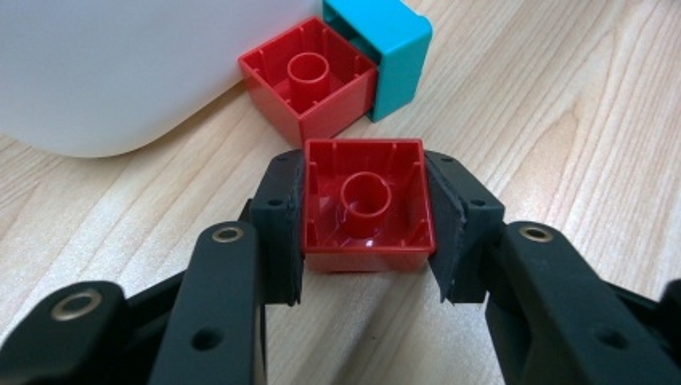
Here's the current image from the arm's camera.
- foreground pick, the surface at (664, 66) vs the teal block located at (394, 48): The teal block located at (394, 48).
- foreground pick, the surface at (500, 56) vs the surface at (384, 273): The surface at (384, 273).
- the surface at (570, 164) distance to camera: 12 centimeters.
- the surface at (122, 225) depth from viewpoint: 11 centimeters.
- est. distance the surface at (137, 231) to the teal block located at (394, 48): 10 centimeters.
